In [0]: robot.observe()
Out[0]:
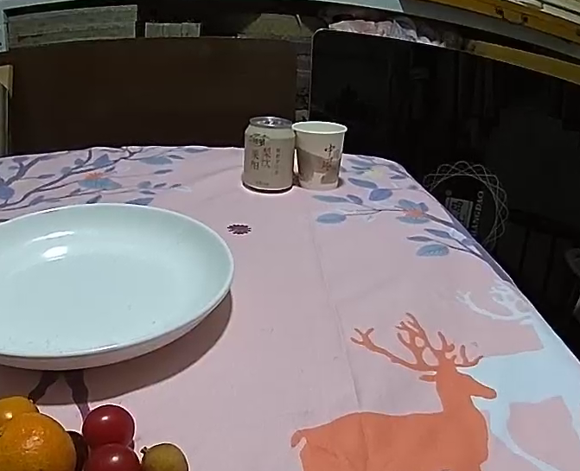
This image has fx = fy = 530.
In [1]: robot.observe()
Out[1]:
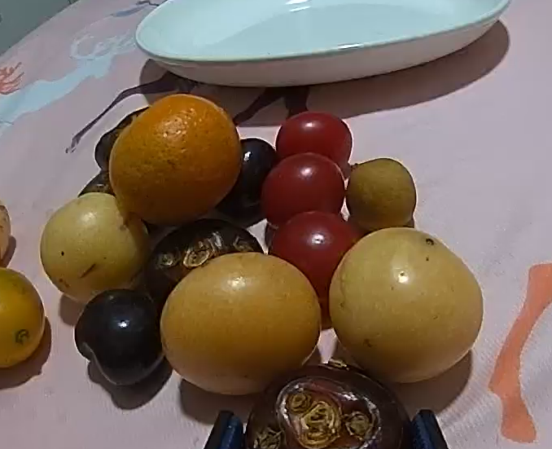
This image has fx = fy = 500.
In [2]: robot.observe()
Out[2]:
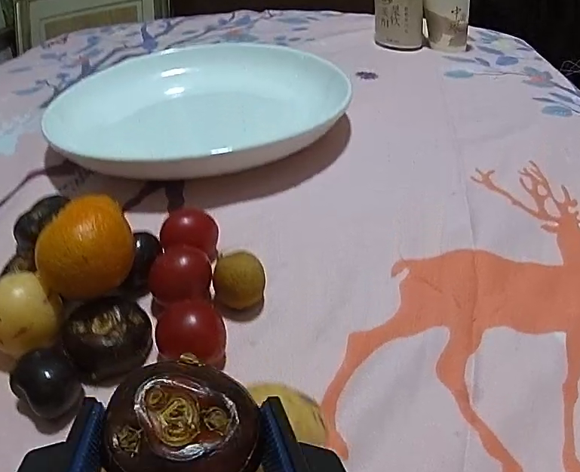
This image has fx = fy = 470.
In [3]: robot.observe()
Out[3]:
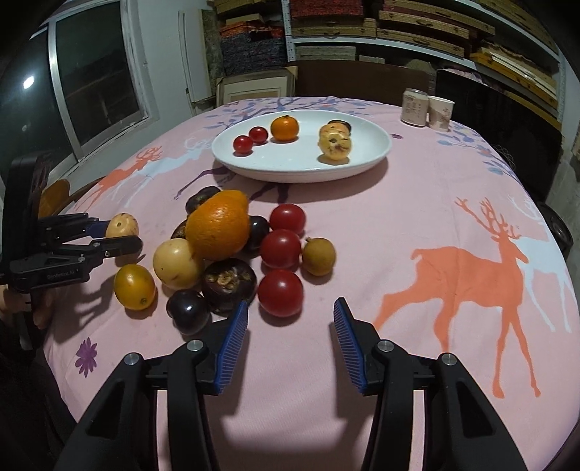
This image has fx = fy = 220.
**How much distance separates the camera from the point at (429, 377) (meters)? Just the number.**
0.060

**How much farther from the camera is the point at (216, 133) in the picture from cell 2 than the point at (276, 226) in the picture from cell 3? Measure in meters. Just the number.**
0.181

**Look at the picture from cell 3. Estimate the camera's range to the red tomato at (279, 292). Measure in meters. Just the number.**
0.133

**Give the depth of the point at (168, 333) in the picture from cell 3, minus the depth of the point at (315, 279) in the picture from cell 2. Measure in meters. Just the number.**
-0.099

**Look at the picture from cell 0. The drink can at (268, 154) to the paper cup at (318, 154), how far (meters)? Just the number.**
0.067

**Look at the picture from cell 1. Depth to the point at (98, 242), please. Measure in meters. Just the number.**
0.162

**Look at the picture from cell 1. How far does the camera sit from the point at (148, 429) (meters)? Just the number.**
0.140

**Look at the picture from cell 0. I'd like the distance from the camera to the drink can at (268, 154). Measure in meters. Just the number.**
0.677

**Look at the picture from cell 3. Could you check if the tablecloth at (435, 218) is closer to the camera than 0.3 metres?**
yes

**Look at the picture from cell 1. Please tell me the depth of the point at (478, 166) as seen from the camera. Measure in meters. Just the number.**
0.199

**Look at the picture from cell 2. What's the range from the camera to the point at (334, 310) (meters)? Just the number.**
0.222

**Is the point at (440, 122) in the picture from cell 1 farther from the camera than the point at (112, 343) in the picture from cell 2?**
yes

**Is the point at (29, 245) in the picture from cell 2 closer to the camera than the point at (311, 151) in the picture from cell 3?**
yes

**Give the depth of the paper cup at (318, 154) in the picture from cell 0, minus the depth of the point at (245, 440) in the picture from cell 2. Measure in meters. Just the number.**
0.593

